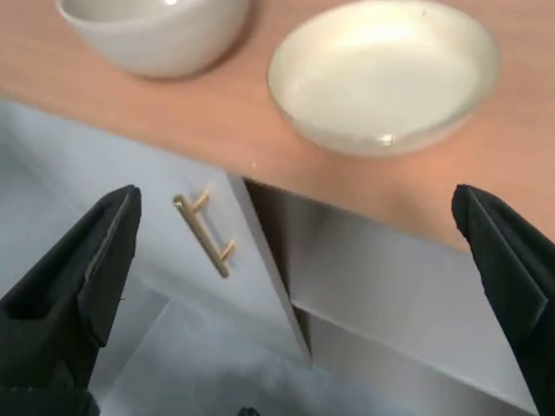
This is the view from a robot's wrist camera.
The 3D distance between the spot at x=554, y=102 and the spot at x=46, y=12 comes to 50.9 cm.
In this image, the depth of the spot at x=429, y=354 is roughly 53.2 cm.
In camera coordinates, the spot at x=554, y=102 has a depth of 25.7 cm.
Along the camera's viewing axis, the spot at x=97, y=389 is 96.3 cm out.
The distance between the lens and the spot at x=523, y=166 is 23.8 cm.
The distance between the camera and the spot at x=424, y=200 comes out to 24.0 cm.
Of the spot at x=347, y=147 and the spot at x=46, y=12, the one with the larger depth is the spot at x=46, y=12.
